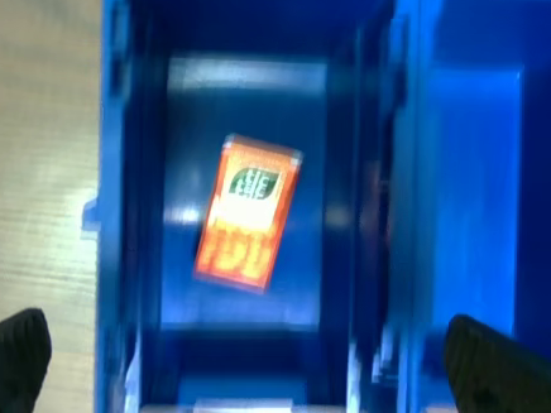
Which is nearer the gripper: the orange box @ 259,166, or the blue tray @ 446,85?
The orange box.
